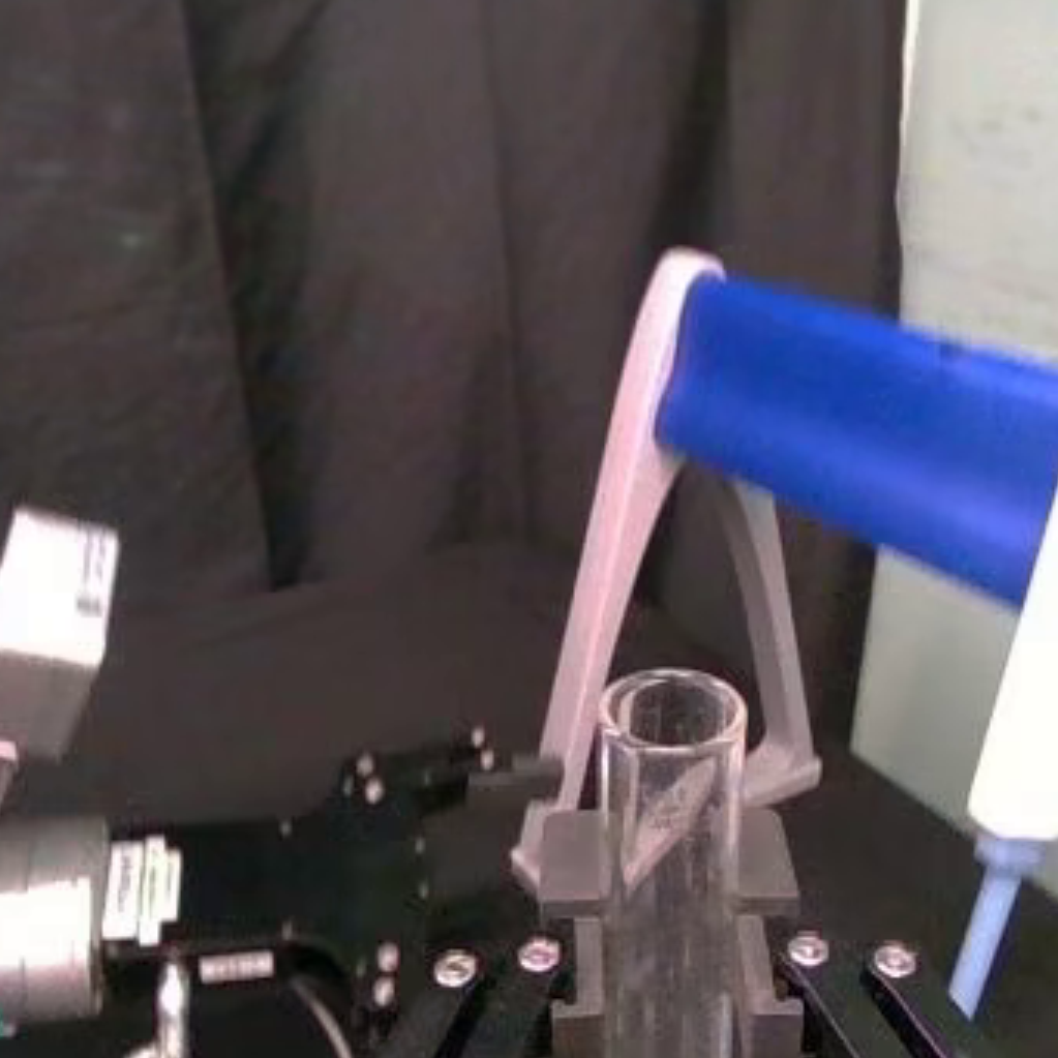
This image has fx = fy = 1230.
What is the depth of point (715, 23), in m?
0.829
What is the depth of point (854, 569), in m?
1.034
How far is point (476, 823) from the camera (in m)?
0.589
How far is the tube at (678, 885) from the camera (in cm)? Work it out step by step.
Real span ~ 1.4 cm
Endpoints: (606, 885), (733, 885)
Apparent span = 733 - 606 = 127 px
Distance = focal length * real span / apparent span = 1230 * 1.4 / 127 = 13.6 cm
